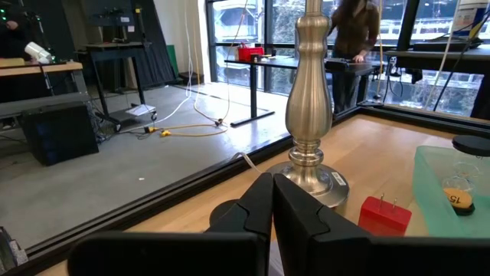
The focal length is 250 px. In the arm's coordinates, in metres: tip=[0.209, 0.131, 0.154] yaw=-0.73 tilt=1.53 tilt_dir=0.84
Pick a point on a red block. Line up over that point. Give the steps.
Red block: at (386, 216)
Going straight down, the gripper lands: below the image
Offset right in the image ≈ 0.138 m
Offset up in the image ≈ 0.118 m
Image right, in the arm's axes = (cos(yaw), sin(yaw)) = (cos(-0.73), sin(-0.73)) = (0.745, -0.667)
Image up, in the arm's axes = (-sin(yaw), cos(yaw)) = (0.667, 0.745)
Move = offset right × image right + offset up × image up = 0.138 × (0.745, -0.667) + 0.118 × (0.667, 0.745) = (0.182, -0.004) m
New position = tip + move = (0.209, 0.131) + (0.182, -0.004) = (0.391, 0.127) m
Distance to move = √(0.182² + (-0.004)²) = 0.182 m
Lined up before moving (within 0.02 m)? 0.182 ≥ 0.02, so no
